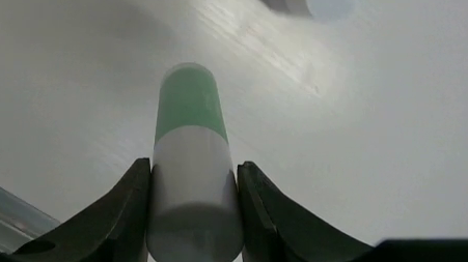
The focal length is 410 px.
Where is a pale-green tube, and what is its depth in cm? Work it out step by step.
Position in the image: (191, 135)
Edge pixels: (153, 169), (232, 169)
Size in the image = 232 - 153 = 79 px
True size: about 2.6 cm
Depth = focal length * true size / size in the image = 410 * 2.6 / 79 = 13.5 cm
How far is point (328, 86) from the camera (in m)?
0.352
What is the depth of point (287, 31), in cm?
33.5
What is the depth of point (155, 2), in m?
0.323
